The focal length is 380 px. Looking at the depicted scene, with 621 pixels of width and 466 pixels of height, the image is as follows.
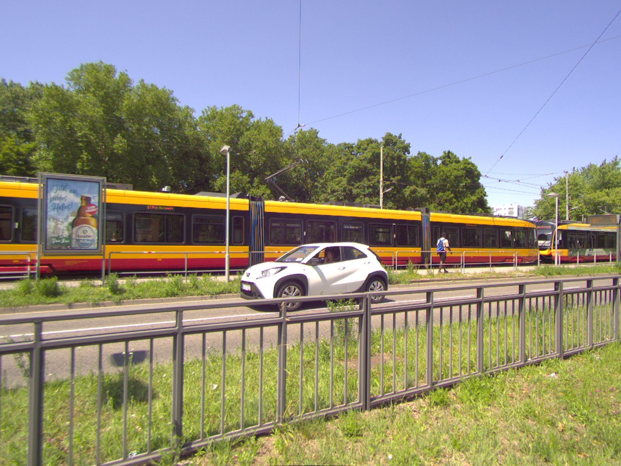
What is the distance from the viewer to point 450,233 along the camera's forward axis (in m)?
28.3

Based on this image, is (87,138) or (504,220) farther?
(87,138)

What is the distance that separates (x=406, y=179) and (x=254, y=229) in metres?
37.7

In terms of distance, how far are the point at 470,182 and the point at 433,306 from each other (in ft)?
201

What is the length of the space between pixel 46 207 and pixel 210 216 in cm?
990

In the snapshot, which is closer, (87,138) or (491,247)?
(491,247)

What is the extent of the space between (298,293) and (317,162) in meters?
66.3

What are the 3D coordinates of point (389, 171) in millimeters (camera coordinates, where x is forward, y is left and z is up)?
(50299, -10387, 7791)

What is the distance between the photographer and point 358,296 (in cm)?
1026

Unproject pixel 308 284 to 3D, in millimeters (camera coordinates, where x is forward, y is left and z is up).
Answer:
(8672, 33, -1120)

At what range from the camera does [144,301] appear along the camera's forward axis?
925cm

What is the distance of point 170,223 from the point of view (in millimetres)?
18428

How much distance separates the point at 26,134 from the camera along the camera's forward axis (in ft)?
167

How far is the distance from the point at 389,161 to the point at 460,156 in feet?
67.4

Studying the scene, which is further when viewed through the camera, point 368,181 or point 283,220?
point 368,181

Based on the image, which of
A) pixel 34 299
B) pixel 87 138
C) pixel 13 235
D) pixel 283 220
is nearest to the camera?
pixel 34 299

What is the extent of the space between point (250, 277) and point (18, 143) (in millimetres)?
48054

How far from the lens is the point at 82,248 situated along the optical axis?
9.76 metres

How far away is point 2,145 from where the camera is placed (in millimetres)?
39936

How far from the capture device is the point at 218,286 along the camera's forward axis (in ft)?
35.2

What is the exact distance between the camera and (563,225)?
31523 mm

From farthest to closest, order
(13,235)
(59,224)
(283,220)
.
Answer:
(283,220)
(13,235)
(59,224)

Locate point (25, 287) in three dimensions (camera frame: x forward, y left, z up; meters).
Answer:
(8.91, 6.61, -1.21)
